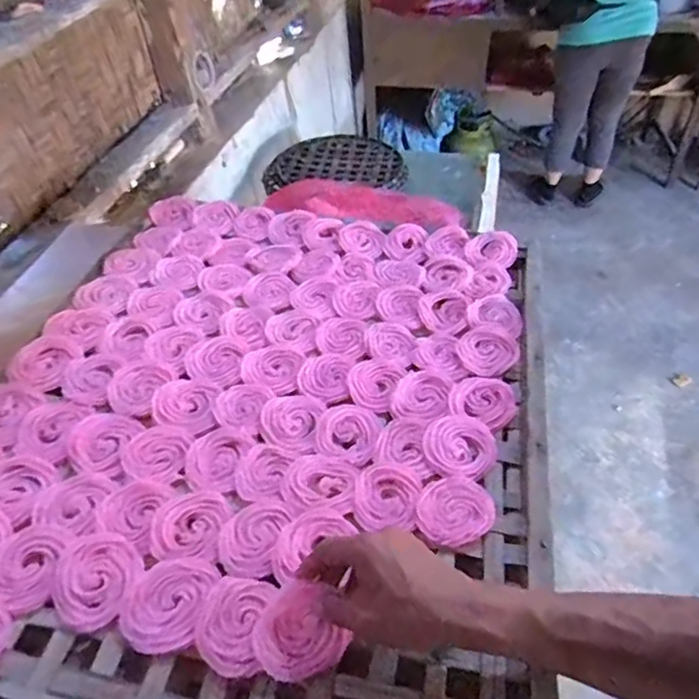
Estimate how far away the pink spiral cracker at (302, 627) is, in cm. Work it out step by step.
Edges: (268, 675), (349, 630)
Real size ≈ 7.3 cm
Size in the image = √((349 - 268)² + (675 - 630)²) = 93 px
Focal length ≈ 570 px
Depth = focal length × real size / size in the image = 570 × 7.3 / 93 = 44.7 cm
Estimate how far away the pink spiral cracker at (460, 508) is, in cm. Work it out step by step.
Edges: (416, 512), (496, 512)
Real size ≈ 7.5 cm
Size in the image = 496 - 416 = 80 px
Depth = focal length × real size / size in the image = 570 × 7.5 / 80 = 53.4 cm
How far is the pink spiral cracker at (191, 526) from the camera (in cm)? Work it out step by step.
Edges: (153, 517), (231, 517)
Real size ≈ 7.1 cm
Size in the image = 231 - 153 = 78 px
Depth = focal length × real size / size in the image = 570 × 7.1 / 78 = 51.9 cm
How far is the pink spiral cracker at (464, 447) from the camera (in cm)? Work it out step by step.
Edges: (422, 447), (497, 447)
Real size ≈ 7.8 cm
Size in the image = 497 - 422 = 75 px
Depth = focal length × real size / size in the image = 570 × 7.8 / 75 = 59.3 cm
